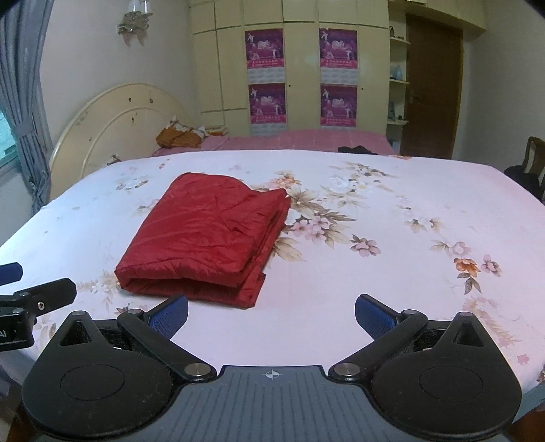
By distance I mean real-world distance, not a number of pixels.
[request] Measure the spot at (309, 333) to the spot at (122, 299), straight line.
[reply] about 0.29 m
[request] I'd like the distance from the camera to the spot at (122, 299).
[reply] about 0.35 m
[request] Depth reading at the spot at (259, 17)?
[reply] about 1.87 m
